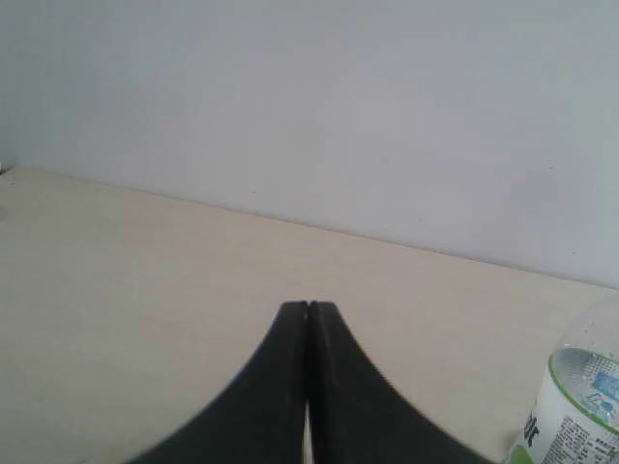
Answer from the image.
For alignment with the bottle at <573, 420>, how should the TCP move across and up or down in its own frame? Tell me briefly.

Move the gripper 5 in right and 5 in down.

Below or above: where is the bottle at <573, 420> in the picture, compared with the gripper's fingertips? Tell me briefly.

The bottle at <573, 420> appears below the gripper's fingertips in the picture.

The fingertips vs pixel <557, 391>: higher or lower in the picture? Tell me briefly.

In the picture, the fingertips appear higher than pixel <557, 391>.

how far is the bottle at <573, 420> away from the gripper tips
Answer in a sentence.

The Euclidean distance from the gripper fingertips to the bottle at <573, 420> is 8 in.

